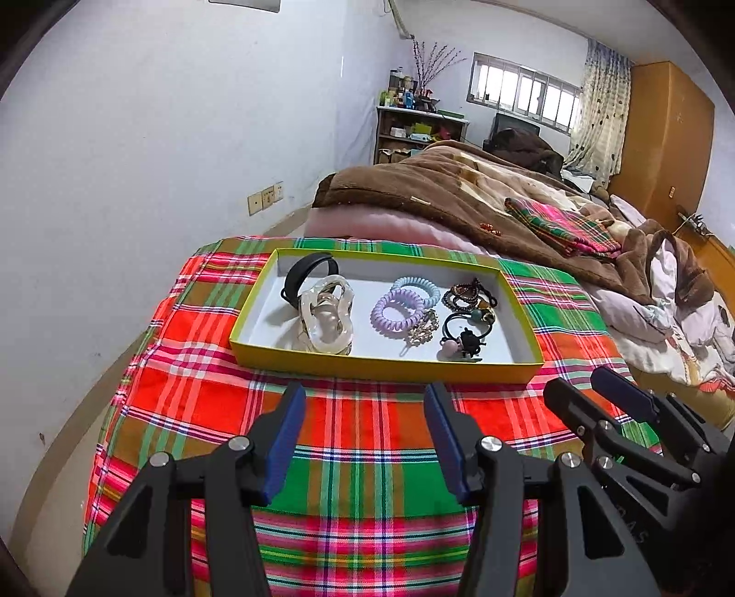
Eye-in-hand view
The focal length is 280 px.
- Depth-wise, which is further back, the spot at (353, 538) or the spot at (475, 137)?
- The spot at (475, 137)
- From the camera, how far is the spot at (410, 229)?
- Approx. 50.4 centimeters
- Could you check if the spot at (441, 334) is closer to the camera than 60 centimeters?
- Yes
